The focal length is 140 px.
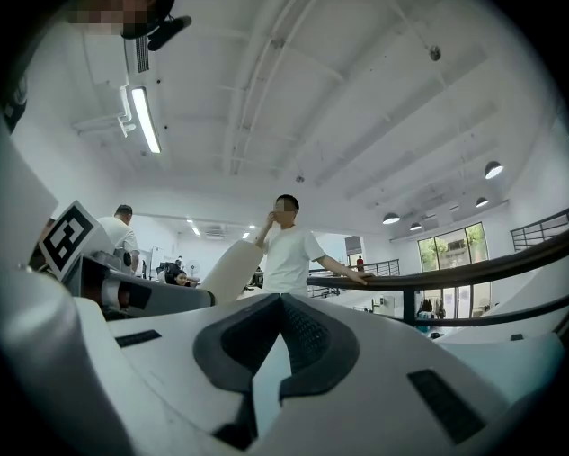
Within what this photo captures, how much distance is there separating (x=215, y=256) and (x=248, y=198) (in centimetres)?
382.6

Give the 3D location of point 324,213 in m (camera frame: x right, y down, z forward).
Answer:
(1.279, -0.465, 4.271)

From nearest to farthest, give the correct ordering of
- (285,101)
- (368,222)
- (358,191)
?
(285,101), (358,191), (368,222)

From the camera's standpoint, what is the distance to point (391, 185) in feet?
12.23

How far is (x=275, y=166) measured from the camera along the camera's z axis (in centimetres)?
338.8

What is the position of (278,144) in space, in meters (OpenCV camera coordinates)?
(-0.141, -1.867, 2.741)

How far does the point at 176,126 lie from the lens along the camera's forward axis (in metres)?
1.81

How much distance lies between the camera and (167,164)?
252.1cm

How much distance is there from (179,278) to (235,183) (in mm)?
2631

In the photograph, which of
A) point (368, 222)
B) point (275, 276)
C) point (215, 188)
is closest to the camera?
point (275, 276)

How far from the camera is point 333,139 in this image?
2622 millimetres

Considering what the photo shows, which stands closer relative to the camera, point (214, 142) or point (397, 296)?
point (214, 142)

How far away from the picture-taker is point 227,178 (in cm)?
330.9

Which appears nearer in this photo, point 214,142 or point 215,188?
point 214,142

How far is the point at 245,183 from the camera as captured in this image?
3.47 meters

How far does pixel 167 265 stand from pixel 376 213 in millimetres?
6877

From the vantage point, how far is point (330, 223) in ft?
14.18

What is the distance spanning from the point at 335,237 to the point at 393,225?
337.8cm

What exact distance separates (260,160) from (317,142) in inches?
57.25

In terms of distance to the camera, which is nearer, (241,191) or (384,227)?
(241,191)

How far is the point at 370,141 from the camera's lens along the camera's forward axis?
246.9cm

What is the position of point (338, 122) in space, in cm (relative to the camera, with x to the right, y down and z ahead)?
(107.5, -209.6, 219.3)

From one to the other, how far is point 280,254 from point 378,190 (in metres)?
4.59
